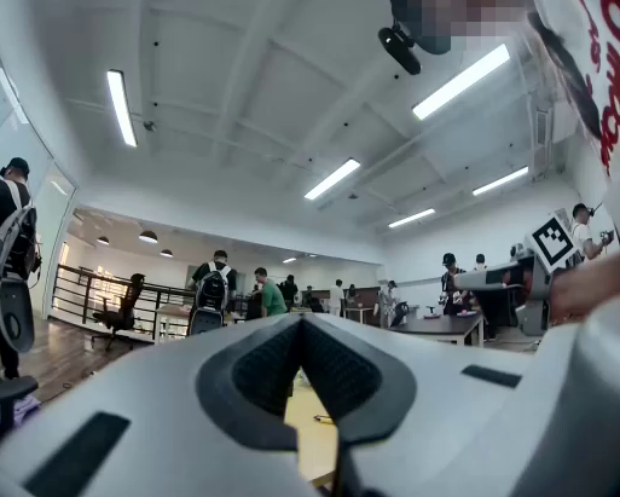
the depth at the spot at pixel (450,192), in m? A rough figure will do. 3.6
Need depth of the spot at pixel (233,184) from the camera. (in m) A rough figure will do. 3.6
depth of the spot at pixel (323,229)
(in m) A rough figure will do. 4.8
Please report the distance between the lens and the spot at pixel (411,254). (in m) A rough figure will do. 5.3
Guess how far the spot at pixel (183,221) is from the lens. (in m) A rough figure will do. 2.9
Say the depth of the spot at pixel (297,143). (in m) A rough figure will do. 3.0
Length of the straight line joining the spot at pixel (297,143) and the spot at pixel (271,148), in m? A rough figure will do. 0.5
At what distance from the camera does the spot at pixel (271,148) appear, in m? A rough figure will do. 3.1
